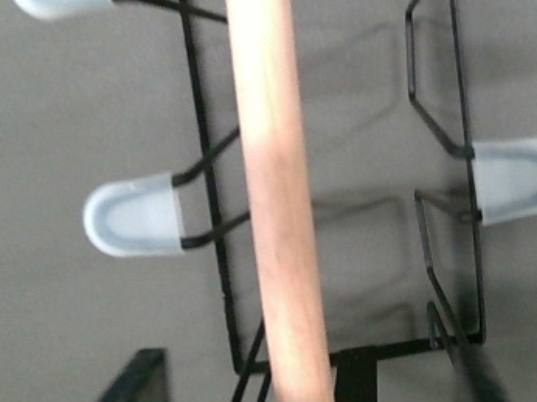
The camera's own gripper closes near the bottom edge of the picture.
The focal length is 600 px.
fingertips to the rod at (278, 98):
0.086 m.
